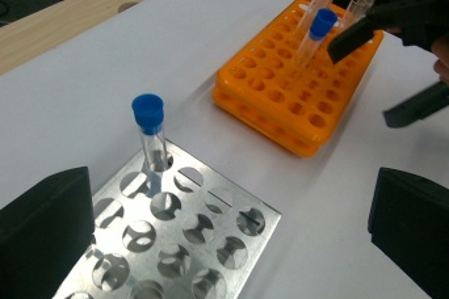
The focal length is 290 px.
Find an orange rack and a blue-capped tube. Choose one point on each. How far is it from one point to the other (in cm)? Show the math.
Orange rack: at (294, 110), depth: about 28.2 cm
Blue-capped tube: at (147, 105), depth: about 14.9 cm
Gap across the image: about 12.0 cm
Depth gap = 28.2 - 14.9 = 13.3 cm
Distance = sqrt(gap across the image^2 + depth gap^2) = sqrt(12.0^2 + 13.3^2) = 17.9 cm
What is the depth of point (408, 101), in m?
0.20
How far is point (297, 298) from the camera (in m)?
0.23
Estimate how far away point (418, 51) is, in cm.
44.5
